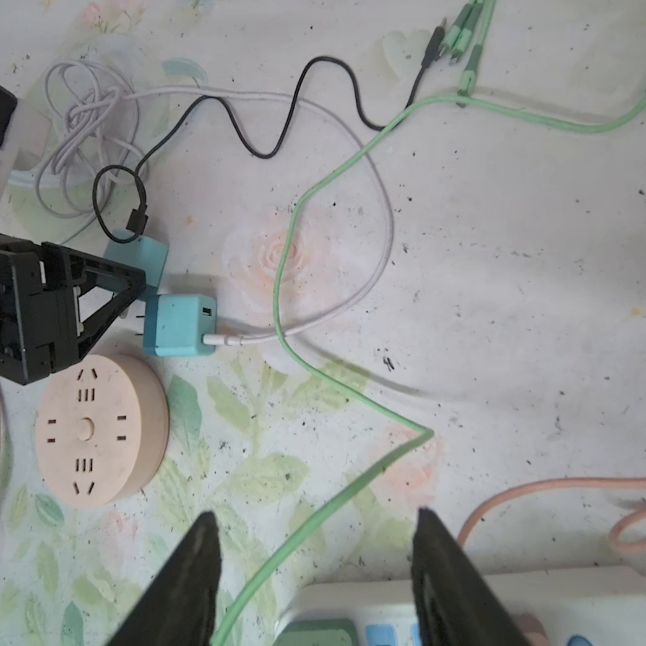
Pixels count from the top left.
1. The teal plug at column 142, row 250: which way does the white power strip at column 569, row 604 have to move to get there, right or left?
Left
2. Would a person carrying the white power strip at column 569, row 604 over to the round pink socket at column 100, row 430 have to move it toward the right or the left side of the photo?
Left
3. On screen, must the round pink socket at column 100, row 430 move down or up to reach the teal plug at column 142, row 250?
Up
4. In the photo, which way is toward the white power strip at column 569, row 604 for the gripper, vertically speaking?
Down
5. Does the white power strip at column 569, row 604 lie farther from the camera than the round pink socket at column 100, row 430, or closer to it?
Closer
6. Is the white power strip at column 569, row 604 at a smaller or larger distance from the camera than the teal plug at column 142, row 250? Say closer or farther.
Closer
